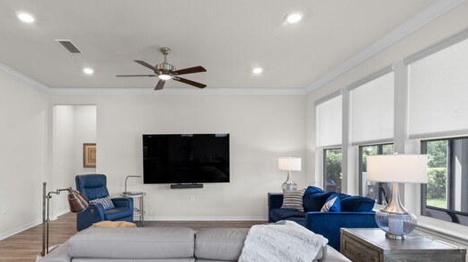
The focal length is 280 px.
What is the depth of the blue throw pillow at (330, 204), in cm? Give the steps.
Opposite edges: (320, 210), (340, 210)
Real span ≈ 24.3 cm
Apparent span = 340 - 320 = 20 px
Depth = focal length · real span / apparent span = 280 · 24.3 / 20 = 340.2 cm
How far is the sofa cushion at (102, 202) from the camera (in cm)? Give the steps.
Opposite edges: (89, 201), (110, 198)
Real span ≈ 34.7 cm
Apparent span = √((110 - 89)² + (201 - 198)²) = 21 px
Depth = focal length · real span / apparent span = 280 · 34.7 / 21 = 462.7 cm
